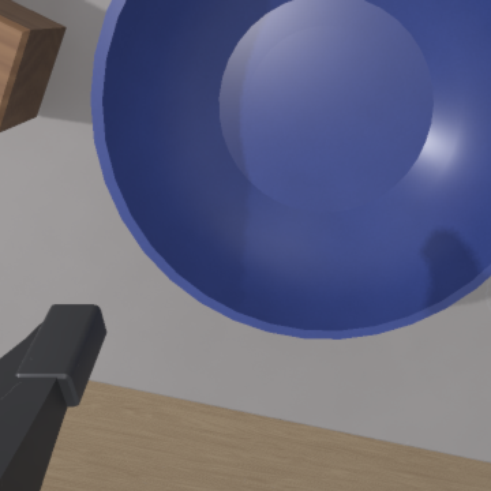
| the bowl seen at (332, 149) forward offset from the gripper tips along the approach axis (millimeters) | 94 |
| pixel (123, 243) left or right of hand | left |
